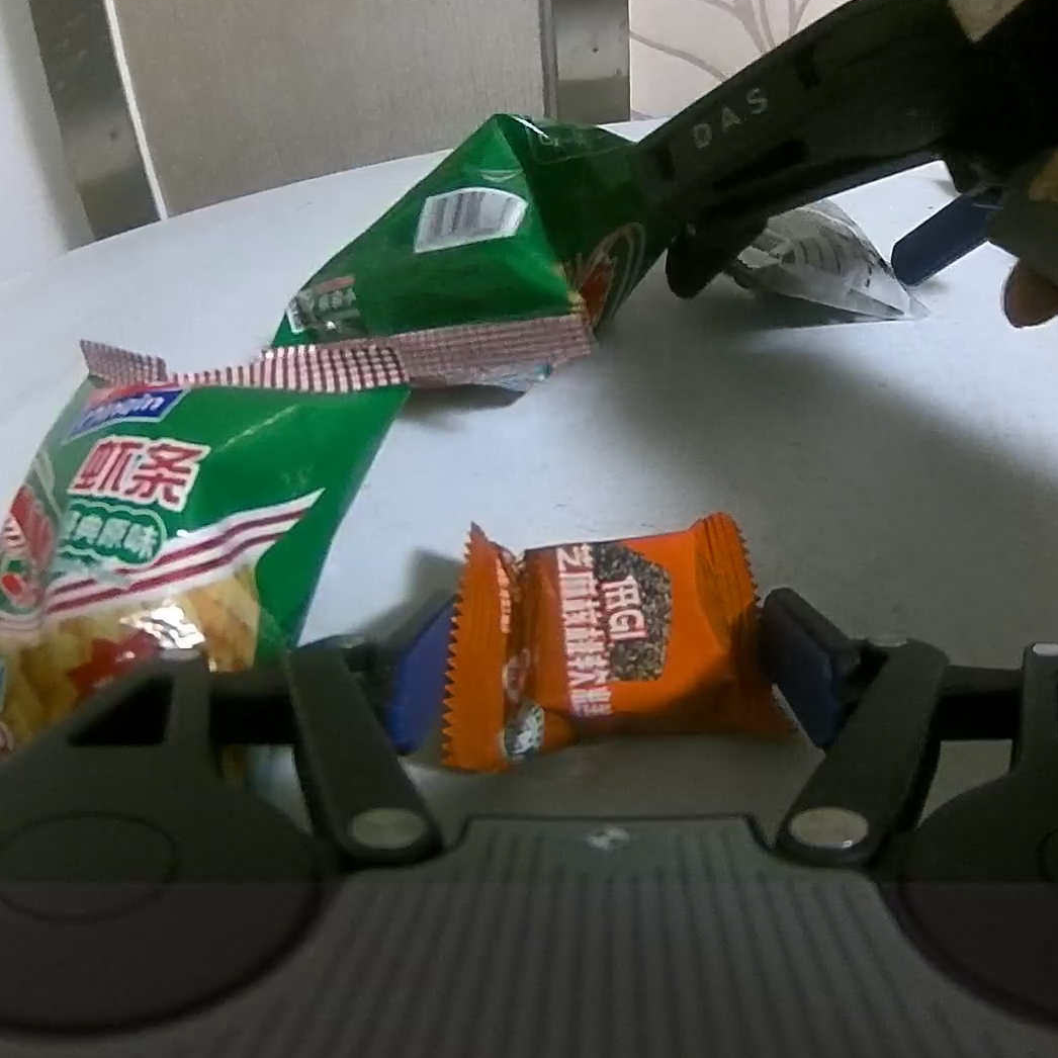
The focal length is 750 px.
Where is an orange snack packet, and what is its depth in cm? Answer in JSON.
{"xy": [579, 639], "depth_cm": 13.6}
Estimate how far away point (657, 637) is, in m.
0.14
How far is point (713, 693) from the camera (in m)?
0.13
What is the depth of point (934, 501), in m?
0.19
